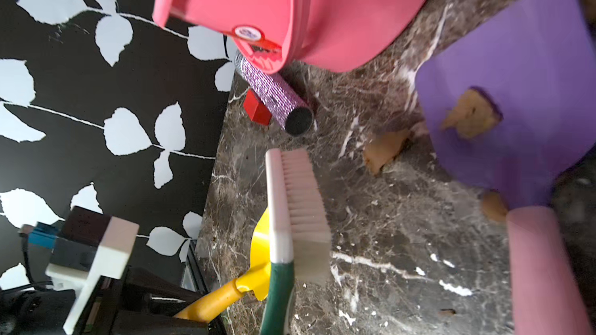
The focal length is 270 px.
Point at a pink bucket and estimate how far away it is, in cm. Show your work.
Position in the image: (321, 9)
Edges: (153, 14), (415, 14)
Apparent span = 415 - 153 = 262 px
Actual span ≈ 19.1 cm
Depth = focal length × actual span / apparent span = 270 × 19.1 / 262 = 19.7 cm
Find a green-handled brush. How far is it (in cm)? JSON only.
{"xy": [300, 234], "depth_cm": 11.7}
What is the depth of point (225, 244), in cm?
49.8
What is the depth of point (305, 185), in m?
0.141
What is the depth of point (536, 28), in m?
0.129
